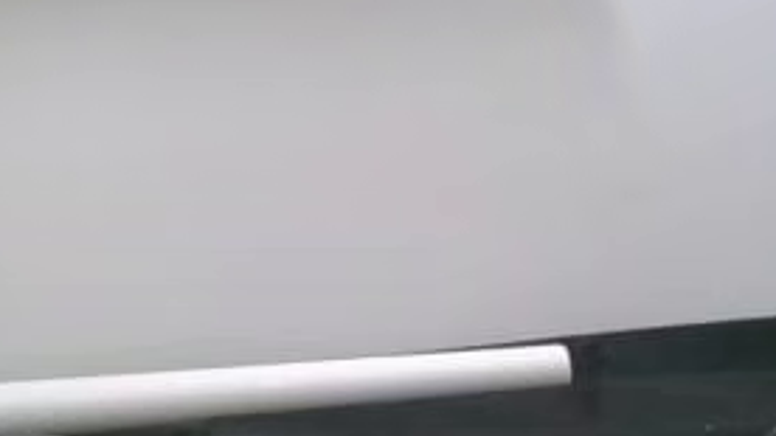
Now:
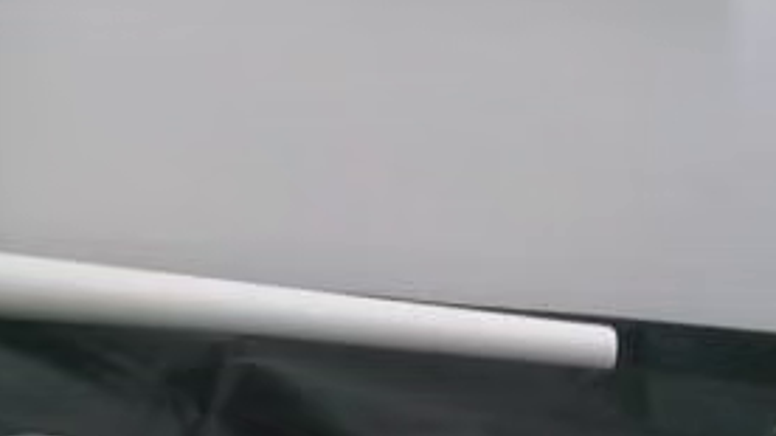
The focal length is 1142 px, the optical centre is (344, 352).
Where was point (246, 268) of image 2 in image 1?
[209, 357]
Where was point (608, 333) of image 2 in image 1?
[561, 351]
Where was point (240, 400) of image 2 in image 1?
out of view
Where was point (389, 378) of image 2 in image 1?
[351, 432]
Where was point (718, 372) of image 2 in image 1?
[671, 371]
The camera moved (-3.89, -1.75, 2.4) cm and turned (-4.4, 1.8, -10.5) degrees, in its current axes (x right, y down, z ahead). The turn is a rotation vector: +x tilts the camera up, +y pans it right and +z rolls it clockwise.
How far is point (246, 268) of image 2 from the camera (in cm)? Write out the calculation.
In image 1: (209, 357)
Lens distortion: small
Without the rotation = (209, 357) rotated by (4.4, -1.8, 10.5) degrees = (182, 241)
Parallax in x = 182 - 246 = -64 px
Pixels from centre = 182 - 344 = -162 px
Depth = (focal length * move right - pixels from centre * move ahead) / parallax = (1142 * (-3.89) - (-162) * 2.4) / (-64) = (-4442.38 - (-388.8)) / (-64) = -4053.58 / (-64) = 63.3 cm
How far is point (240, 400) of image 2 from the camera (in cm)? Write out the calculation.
In image 1: out of view, so can't triangulate
Estimated depth: about 51.1 cm
